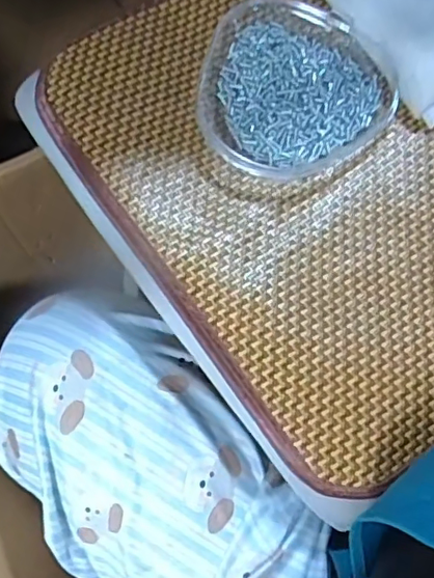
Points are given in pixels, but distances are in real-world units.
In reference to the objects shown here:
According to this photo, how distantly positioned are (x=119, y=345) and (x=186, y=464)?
0.307 feet

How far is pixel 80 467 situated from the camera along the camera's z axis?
0.374 m

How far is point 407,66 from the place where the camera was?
43.3 cm

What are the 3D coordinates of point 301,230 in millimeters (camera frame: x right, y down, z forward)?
(58, -39, 405)

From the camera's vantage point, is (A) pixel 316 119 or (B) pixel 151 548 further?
(A) pixel 316 119

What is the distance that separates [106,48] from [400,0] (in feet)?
0.702

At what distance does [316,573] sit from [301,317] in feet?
0.543

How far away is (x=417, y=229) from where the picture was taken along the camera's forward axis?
1.347ft

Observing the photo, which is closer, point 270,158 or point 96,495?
point 96,495

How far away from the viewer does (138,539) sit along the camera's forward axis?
1.210 feet

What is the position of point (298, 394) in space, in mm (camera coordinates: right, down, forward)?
(50, 67, 357)

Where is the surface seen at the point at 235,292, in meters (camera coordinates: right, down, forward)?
(0.011, 0.003, 0.376)

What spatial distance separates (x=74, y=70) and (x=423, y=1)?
25.5 cm

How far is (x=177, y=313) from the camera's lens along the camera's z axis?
1.211 feet

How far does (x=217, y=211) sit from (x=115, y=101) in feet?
0.340

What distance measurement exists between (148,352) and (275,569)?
166 mm

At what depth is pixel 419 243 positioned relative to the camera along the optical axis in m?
0.407

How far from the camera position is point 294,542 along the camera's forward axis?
1.213 feet

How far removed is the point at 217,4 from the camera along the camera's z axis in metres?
0.445

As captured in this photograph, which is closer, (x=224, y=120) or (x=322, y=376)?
(x=322, y=376)

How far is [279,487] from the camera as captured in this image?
37.9 cm
